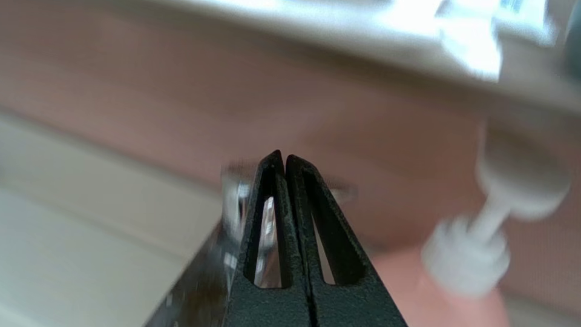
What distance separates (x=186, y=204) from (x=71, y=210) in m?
0.119

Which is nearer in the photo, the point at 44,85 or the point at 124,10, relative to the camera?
the point at 124,10

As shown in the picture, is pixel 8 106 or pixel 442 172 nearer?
pixel 442 172

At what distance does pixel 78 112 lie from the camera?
1.038 feet

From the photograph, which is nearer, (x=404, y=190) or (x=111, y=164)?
(x=404, y=190)

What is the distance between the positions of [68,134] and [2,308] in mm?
150

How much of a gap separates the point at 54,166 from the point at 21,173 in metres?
0.042

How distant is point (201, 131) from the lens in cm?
29.2

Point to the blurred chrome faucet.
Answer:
(233, 227)

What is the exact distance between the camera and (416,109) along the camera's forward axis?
0.235 metres

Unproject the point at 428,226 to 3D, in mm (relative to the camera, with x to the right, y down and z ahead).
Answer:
(95, 44, 277)

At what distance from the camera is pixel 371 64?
8.98 inches

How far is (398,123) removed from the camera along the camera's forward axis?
0.243 metres

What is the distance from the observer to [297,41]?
23.5cm

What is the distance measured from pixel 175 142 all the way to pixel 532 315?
28.5 cm

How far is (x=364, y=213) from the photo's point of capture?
0.939 ft

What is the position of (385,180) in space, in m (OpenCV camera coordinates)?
(0.063, 0.011, 0.266)

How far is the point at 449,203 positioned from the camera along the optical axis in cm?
26.2
